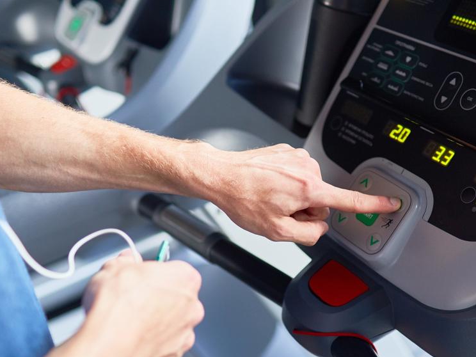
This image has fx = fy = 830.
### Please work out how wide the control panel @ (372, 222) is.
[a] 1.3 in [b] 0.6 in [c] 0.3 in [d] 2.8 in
d

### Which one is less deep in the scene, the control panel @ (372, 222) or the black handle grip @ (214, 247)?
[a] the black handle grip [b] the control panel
b

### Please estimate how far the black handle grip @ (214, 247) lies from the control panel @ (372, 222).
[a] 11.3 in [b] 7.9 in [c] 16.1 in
b

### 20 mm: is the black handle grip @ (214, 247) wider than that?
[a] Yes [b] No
a

